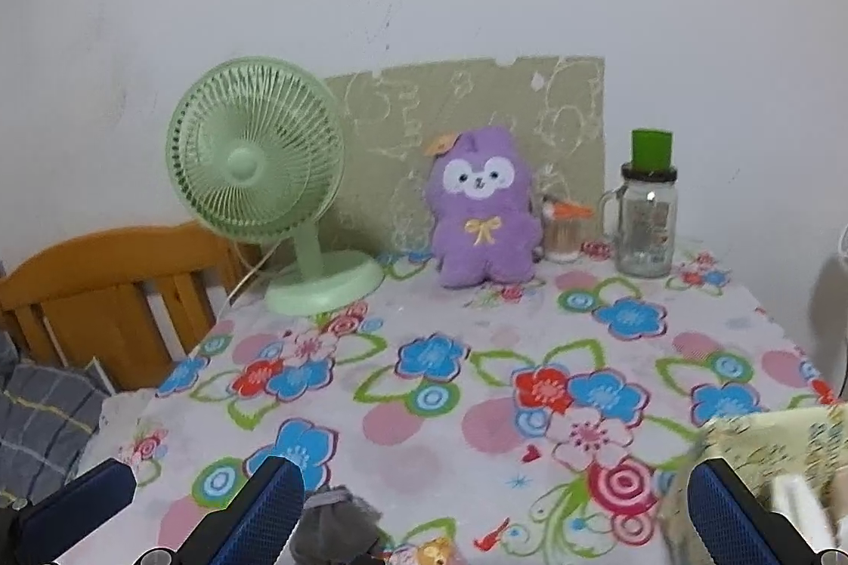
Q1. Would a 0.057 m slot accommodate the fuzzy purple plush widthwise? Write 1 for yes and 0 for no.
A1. 0

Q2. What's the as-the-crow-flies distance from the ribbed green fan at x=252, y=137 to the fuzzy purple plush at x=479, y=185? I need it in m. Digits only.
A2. 0.28

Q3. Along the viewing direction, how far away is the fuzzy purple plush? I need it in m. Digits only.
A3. 0.57

